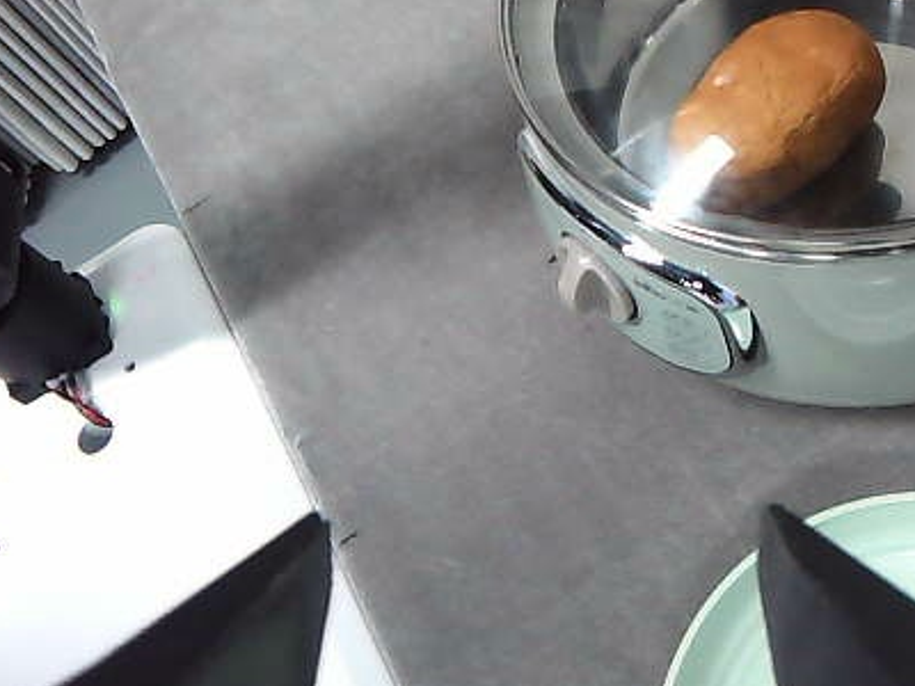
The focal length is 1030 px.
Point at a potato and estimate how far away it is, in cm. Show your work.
Pixel: (792, 92)
Opposite edges: (729, 46), (826, 168)
Span in the image = √((826 - 729)² + (168 - 46)²) = 156 px
Physical span ≈ 5.9 cm
Distance = focal length · physical span / span in the image = 1030 · 5.9 / 156 = 39.0 cm
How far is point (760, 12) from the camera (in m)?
0.466
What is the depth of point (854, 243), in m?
0.306
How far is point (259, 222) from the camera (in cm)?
55.5
